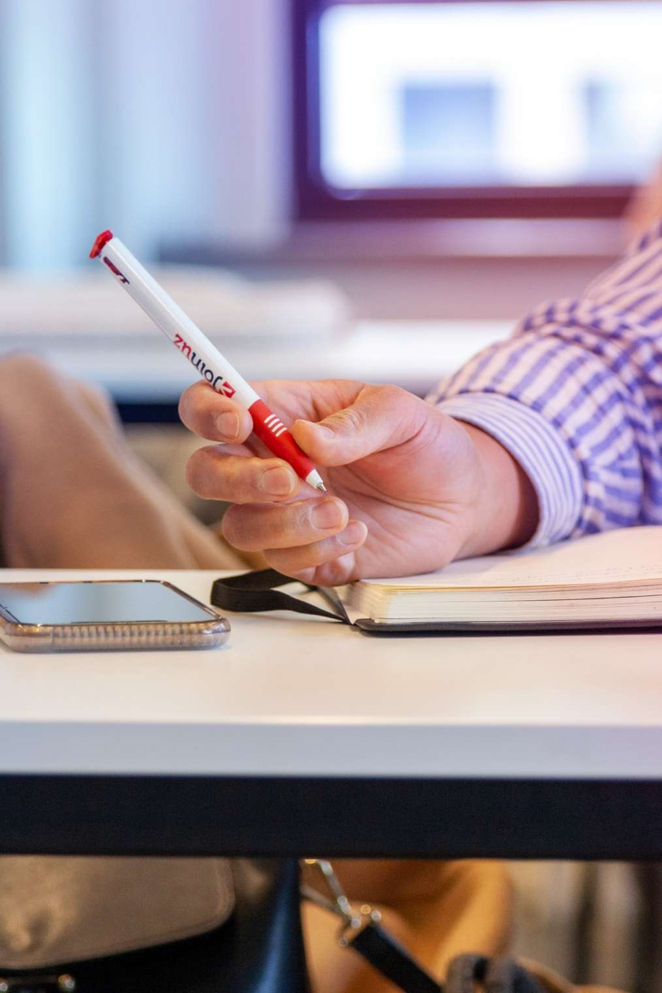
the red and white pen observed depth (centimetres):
66.8
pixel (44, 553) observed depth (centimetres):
92.9
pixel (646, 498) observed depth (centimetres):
85.7
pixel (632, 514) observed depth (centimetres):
85.4
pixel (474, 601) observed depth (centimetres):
64.9
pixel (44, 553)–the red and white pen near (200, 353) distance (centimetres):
29.3
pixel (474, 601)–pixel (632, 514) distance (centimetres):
22.8
